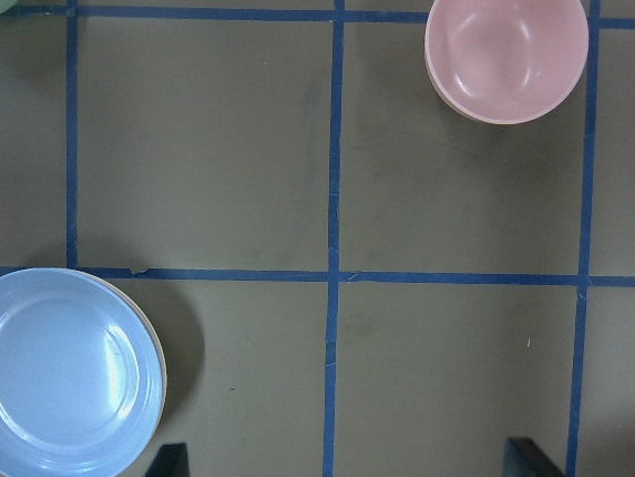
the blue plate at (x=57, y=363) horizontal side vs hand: Left
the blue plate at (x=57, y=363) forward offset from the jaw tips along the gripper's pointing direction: 32 cm
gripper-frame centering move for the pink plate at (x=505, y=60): 17 cm to the right / 21 cm up
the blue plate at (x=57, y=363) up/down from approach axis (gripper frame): 7 cm down
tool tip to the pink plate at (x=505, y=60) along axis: 33 cm
